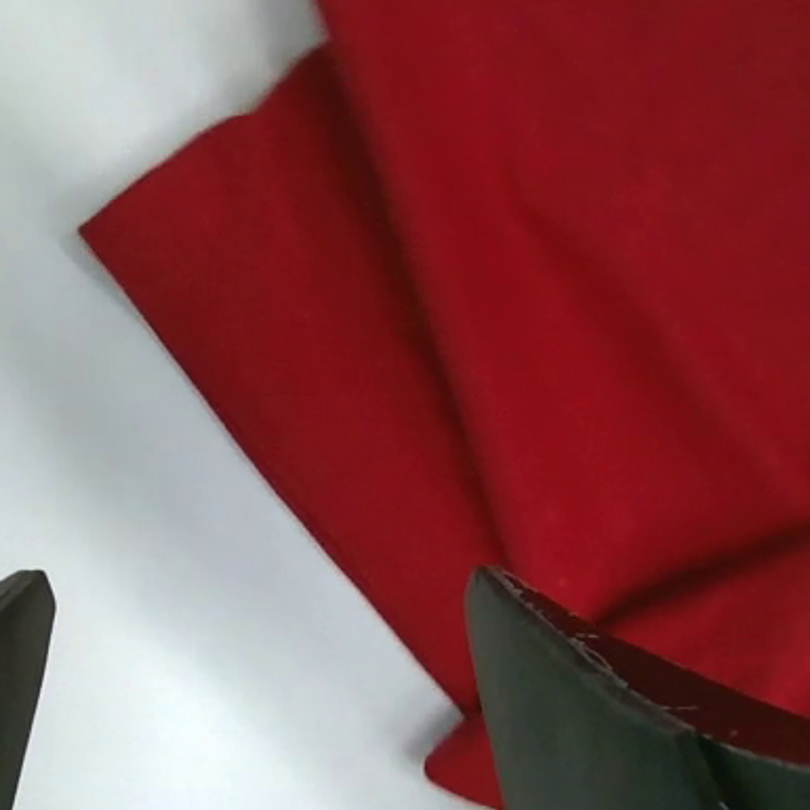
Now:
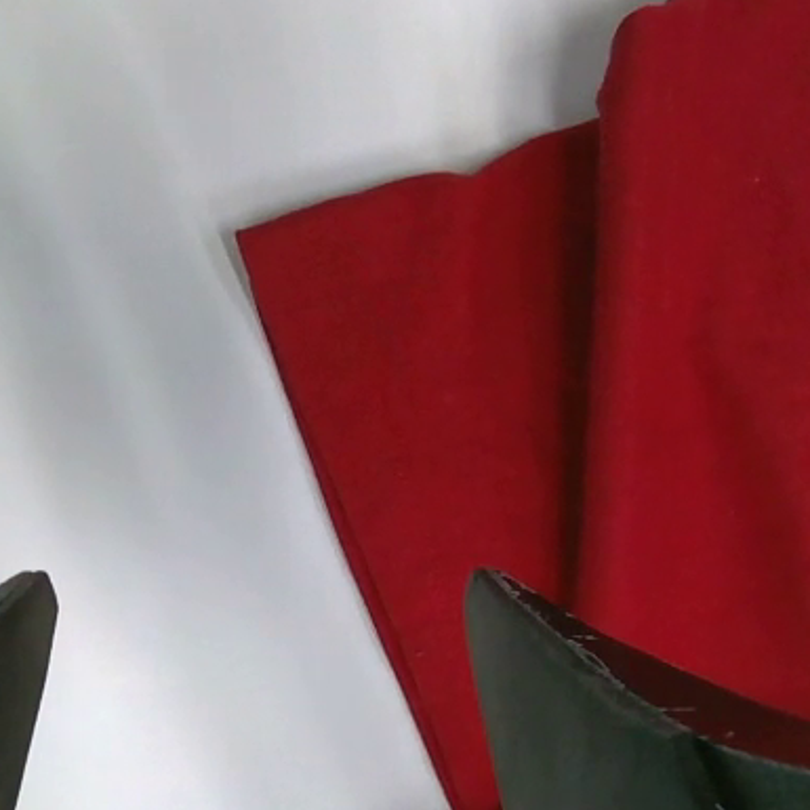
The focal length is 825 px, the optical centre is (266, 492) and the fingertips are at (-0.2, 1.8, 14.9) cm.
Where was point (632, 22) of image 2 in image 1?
out of view
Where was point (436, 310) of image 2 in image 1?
[268, 239]
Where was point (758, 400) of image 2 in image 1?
[585, 227]
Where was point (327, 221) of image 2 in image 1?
[151, 193]
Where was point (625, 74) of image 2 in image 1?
out of view
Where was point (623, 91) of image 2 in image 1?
[342, 11]
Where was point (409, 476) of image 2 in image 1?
[297, 396]
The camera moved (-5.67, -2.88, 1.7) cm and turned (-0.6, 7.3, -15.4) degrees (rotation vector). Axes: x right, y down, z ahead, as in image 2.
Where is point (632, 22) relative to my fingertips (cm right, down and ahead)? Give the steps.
Same point in image 1: out of view, so can't triangulate
Depth ≈ 17.9 cm
Right of the camera ≈ 8.1 cm
Down from the camera ≈ -10.4 cm
Offset = (right, down, depth) - fingertips = (8.1, -10.4, 17.9) - (-0.2, 1.8, 14.9) = (8.3, -12.2, 3.0) cm
Between the fingers? no
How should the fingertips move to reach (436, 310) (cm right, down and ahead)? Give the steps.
Same point in image 1: (268, 239)
Lens distortion: small
Corrected for the turn = (268, 239) rotated by (0.6, -7.3, 15.4) degrees = (232, 225)
Disparity in x = 232 - 436 = -204 px
Pixels from centre = 232 - 266 = -34 px
Depth = (focal length · move right - pixels from centre · move ahead) / disparity = (825 · (-5.67) - (-34) · 1.7) / (-204) = (-4677.75 - (-57.8)) / (-204) = -4619.95 / (-204) = 22.6 cm
Right of the camera = (x - centre x) · depth / focal length = (436 - 266) · 22.6 / 825 = 4.7 cm
Down from the camera = (y - centre y) · depth / focal length = (310 - 492) · 22.6 / 825 = -5.0 cm
Offset = (right, down, depth) - fingertips = (4.7, -5.0, 22.6) - (-0.2, 1.8, 14.9) = (4.9, -6.8, 7.7) cm
Between the fingers? no
